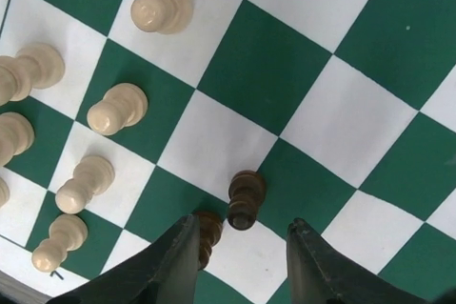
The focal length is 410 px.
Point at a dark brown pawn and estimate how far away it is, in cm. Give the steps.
Position in the image: (248, 187)
Endpoints: (229, 196), (261, 204)
Apparent span = √((261 - 229)² + (204 - 196)²) = 33 px
Real span ≈ 1.3 cm
Depth = focal length · real span / apparent span = 410 · 1.3 / 33 = 16.2 cm
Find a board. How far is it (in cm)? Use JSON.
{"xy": [417, 73], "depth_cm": 14.7}
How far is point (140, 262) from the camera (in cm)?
9.7
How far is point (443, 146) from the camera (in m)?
0.158
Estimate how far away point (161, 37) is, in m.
0.149
